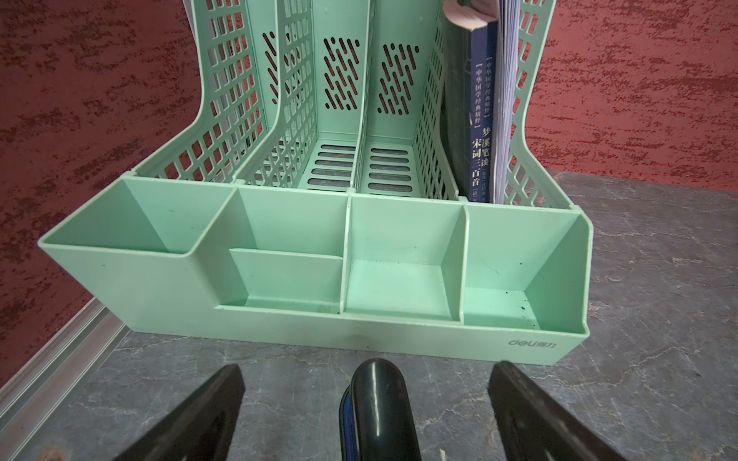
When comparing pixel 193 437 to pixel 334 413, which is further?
pixel 334 413

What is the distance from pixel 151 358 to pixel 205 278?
0.09 metres

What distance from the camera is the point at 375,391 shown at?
0.12m

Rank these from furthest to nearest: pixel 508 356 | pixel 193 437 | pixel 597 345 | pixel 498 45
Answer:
pixel 597 345
pixel 508 356
pixel 498 45
pixel 193 437

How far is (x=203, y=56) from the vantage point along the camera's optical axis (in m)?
0.25

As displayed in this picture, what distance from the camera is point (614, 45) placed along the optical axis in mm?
322

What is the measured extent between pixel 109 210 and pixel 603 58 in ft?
1.77

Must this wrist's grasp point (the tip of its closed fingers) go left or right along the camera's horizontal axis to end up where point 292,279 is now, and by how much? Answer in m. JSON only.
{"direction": "left", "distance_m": 0.056}

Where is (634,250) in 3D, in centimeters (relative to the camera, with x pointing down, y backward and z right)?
(2.3, -29.2, 30.3)

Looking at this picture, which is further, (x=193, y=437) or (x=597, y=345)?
(x=597, y=345)

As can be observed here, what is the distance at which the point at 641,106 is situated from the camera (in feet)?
1.17

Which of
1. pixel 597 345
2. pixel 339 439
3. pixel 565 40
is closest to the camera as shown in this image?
pixel 339 439

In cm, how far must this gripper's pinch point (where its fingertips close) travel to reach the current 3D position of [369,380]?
3.7

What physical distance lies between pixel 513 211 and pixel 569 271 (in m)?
0.06

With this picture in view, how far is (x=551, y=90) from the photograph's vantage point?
1.170ft

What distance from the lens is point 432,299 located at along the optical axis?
20.2 centimetres

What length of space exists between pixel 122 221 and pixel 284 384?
0.520 feet

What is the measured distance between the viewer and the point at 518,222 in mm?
186

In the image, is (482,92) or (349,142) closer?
(482,92)

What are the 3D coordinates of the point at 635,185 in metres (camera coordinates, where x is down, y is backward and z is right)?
(-0.059, -0.383, 0.401)

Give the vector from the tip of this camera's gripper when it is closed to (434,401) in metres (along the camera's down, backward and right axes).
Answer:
(0.060, -0.081, 0.046)

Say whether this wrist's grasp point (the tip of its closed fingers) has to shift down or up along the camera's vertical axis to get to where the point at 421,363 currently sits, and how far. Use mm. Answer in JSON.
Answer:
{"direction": "down", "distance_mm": 44}

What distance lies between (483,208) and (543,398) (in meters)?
0.12

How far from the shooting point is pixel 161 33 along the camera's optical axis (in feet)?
1.01

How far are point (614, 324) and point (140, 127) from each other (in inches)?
20.37

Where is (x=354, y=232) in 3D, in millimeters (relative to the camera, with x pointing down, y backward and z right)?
(3, -201, -9)

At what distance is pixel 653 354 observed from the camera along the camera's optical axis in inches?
8.15
